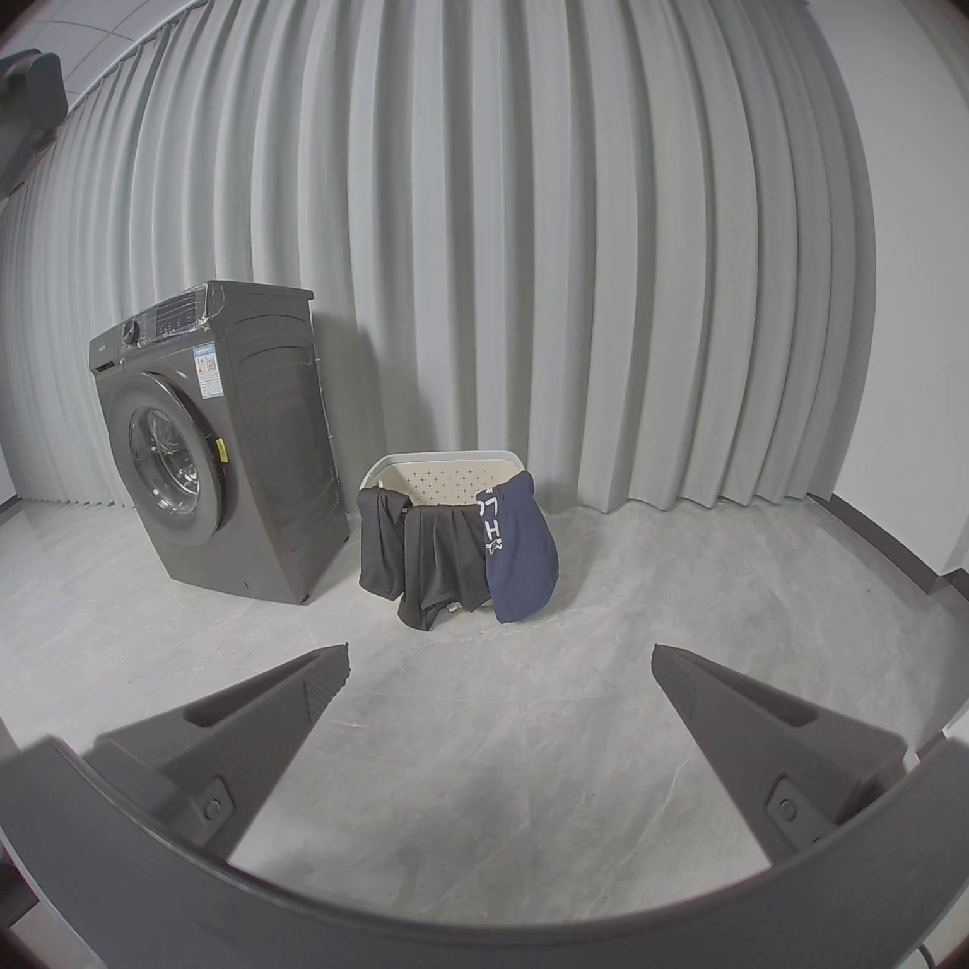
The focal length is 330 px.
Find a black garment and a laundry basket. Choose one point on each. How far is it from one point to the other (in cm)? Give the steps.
Black garment: at (443, 536), depth ≈ 69.6 cm
Laundry basket: at (430, 475), depth ≈ 92.7 cm
Difference in the image plane ≈ 15.3 cm
Depth difference = 92.7 - 69.6 = 23.1 cm
Total distance = √(difference in the image plane² + depth difference²) = √(15.3² + 23.1²) = 27.7 cm
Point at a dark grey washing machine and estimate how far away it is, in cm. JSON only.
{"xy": [207, 381], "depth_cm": 53.6}
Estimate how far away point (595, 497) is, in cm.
124.4
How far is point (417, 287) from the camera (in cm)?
98.0
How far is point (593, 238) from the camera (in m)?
0.875
